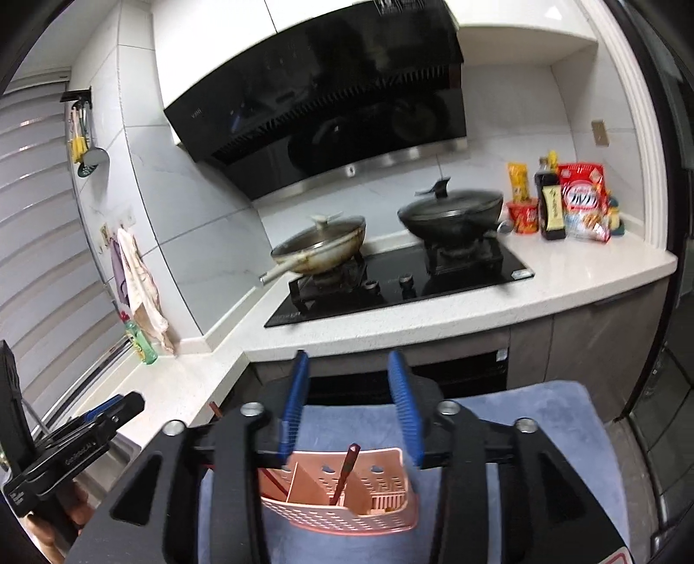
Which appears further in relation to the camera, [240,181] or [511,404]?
[240,181]

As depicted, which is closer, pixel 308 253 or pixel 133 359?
pixel 308 253

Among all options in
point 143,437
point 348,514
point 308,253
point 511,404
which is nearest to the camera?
point 348,514

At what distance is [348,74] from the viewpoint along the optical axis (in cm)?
53.9

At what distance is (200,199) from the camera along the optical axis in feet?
2.572

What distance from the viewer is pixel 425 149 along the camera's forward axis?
0.833 m

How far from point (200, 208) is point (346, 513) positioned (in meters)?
0.919

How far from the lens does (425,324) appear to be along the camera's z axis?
1.800 feet

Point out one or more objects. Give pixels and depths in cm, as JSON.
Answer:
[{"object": "caddy", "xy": [347, 516], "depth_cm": 20.3}, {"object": "red chopstick", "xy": [271, 477], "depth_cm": 26.7}]

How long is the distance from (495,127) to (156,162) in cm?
119.4

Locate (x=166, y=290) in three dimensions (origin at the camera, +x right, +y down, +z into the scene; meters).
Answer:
(-0.543, -0.005, 0.669)

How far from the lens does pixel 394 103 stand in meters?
0.693

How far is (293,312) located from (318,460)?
1.850 ft

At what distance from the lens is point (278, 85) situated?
1.838 ft

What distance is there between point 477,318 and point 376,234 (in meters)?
0.656

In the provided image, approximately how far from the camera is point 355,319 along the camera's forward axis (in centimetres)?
65.9

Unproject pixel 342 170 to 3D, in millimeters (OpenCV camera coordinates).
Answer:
(-25, -446, 923)

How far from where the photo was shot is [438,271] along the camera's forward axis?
28.71 inches
